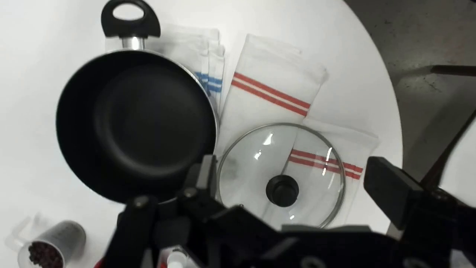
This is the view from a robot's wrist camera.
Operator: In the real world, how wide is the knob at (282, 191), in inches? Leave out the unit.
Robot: 2.3
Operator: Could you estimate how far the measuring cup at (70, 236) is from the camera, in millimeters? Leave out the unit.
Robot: 521
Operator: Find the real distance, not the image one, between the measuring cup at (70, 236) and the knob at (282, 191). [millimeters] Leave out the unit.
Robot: 411
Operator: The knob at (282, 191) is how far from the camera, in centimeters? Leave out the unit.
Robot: 47.4
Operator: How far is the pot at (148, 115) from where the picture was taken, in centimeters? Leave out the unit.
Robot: 49.8
